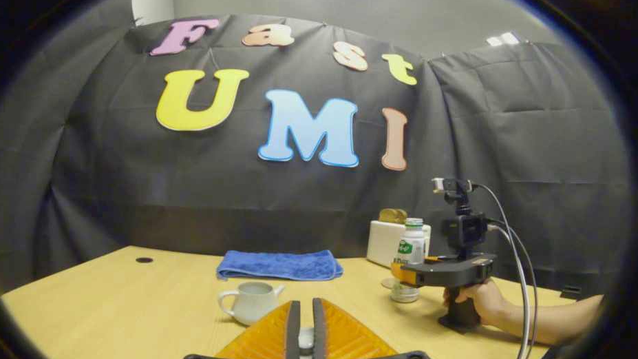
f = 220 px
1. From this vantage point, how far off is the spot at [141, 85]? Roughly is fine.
Somewhere near 24 inches.
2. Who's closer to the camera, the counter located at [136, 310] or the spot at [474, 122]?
Closer: the counter located at [136, 310]
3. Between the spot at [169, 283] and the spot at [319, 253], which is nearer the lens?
The spot at [169, 283].
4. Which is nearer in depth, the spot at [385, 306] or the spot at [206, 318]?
That's the spot at [206, 318].
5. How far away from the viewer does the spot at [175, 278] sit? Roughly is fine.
It's roughly 16 inches from the lens.
